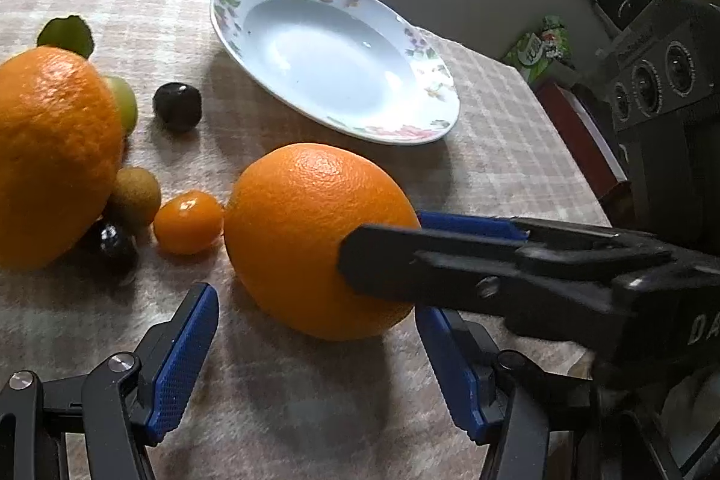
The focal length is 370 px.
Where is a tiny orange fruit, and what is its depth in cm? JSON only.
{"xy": [186, 224], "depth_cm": 13.0}
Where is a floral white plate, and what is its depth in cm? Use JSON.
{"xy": [313, 40], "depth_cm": 25.4}
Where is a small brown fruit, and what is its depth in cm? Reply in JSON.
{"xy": [136, 192], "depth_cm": 12.4}
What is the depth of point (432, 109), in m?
0.232
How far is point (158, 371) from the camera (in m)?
0.072
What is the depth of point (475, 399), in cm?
6.5
